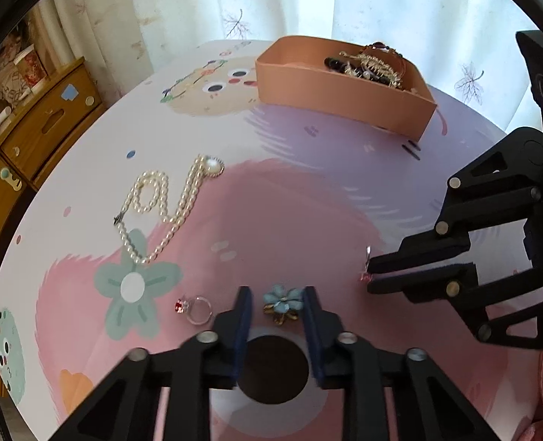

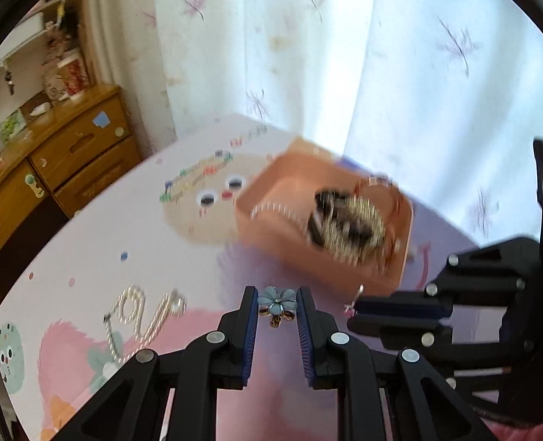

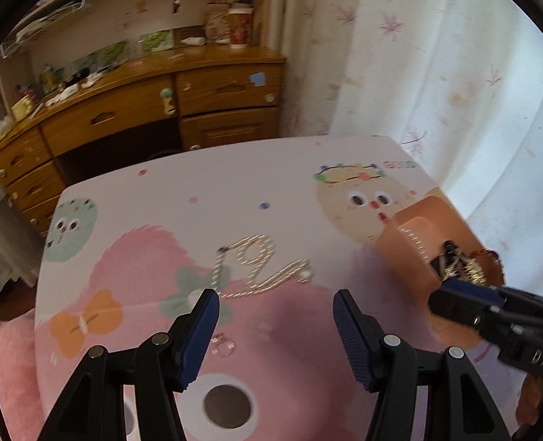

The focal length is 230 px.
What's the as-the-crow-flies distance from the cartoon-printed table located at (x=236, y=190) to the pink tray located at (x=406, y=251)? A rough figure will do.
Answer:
218 mm.
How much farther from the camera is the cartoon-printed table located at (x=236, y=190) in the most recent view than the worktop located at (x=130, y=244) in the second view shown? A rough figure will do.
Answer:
51 mm.
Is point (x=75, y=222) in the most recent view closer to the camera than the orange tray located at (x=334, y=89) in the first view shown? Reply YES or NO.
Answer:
NO.
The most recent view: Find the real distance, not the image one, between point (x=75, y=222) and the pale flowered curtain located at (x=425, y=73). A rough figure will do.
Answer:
635 mm.
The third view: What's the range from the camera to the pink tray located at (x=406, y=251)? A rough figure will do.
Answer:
215 mm.
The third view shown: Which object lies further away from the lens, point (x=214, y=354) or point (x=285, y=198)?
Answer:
Point (x=285, y=198).
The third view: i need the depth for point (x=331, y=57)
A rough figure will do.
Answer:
439 mm.
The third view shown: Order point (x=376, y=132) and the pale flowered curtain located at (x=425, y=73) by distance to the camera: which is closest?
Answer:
The pale flowered curtain located at (x=425, y=73).
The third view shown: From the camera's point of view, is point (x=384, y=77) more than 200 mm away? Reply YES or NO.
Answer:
YES.
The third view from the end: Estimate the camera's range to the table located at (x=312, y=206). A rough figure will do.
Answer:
158 mm.
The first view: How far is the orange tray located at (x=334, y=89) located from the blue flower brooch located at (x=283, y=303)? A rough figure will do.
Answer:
186 mm.
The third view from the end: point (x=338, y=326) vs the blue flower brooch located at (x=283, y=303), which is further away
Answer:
The blue flower brooch located at (x=283, y=303).
